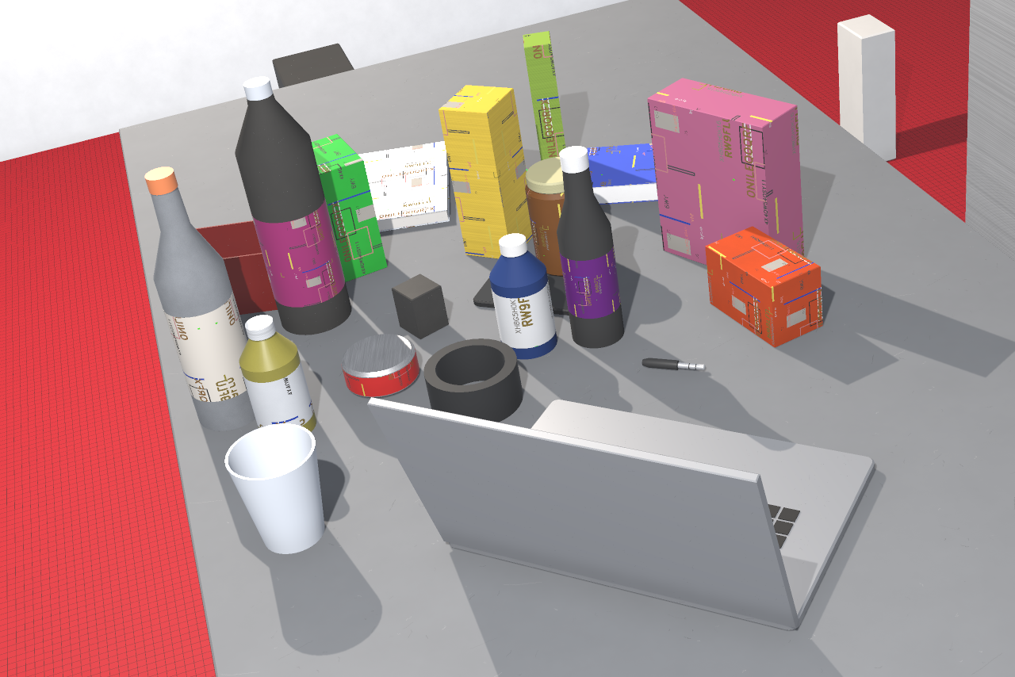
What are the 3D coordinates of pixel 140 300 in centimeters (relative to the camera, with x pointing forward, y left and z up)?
(389.3, 96.6, 9.9)

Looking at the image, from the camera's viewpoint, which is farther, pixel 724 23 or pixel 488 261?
pixel 724 23

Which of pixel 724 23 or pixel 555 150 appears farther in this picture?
pixel 724 23

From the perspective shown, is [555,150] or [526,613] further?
[555,150]

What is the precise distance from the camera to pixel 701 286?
174.4 cm

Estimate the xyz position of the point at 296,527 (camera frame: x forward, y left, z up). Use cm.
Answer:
(142.4, 20.4, -18.2)

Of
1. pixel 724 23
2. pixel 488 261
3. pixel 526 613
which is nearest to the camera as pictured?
pixel 526 613

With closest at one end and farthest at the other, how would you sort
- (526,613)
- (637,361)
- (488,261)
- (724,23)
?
1. (526,613)
2. (637,361)
3. (488,261)
4. (724,23)

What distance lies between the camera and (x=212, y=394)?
1613mm

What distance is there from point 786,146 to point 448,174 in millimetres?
592

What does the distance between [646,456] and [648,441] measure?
351mm

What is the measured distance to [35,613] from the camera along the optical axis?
113.87 inches

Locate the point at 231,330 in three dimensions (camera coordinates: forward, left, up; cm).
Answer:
(158.9, 29.7, 0.9)

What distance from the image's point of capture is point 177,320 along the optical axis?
1.57m

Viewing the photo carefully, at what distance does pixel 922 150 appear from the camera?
155.46 inches

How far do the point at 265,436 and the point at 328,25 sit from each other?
11.995 ft

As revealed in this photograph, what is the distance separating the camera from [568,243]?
5.254ft

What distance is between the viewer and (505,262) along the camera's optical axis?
162.3 cm

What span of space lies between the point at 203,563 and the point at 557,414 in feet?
1.28

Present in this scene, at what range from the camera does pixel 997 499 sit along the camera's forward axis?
1.36m

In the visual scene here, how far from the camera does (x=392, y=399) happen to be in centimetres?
164.2

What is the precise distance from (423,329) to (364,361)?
0.11m

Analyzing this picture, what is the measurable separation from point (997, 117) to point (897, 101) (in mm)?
1457
